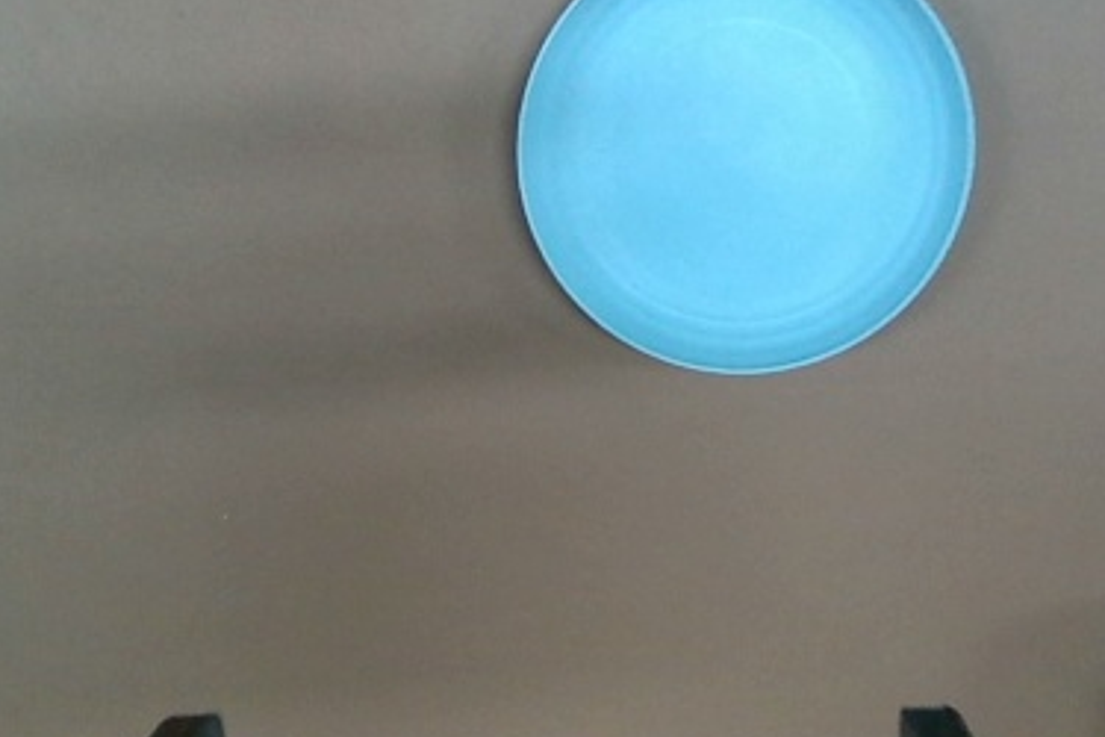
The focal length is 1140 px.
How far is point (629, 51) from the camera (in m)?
0.506
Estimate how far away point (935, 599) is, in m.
0.578
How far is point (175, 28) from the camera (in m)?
0.513
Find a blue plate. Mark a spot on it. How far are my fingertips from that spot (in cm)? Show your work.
Where the fingertips would meet: at (568, 726), depth ~ 16.4 cm
Blue plate: at (749, 128), depth ~ 51.4 cm
Ahead = object depth - fingertip depth = 51.4 - 16.4 = 35.0 cm
Right of the fingertips ~ 5.8 cm
Down from the fingertips ~ -14.2 cm
Distance = sqrt(ahead**2 + right**2 + down**2) = sqrt(35.0**2 + 5.8**2 + (-14.2)**2) = 38.2 cm
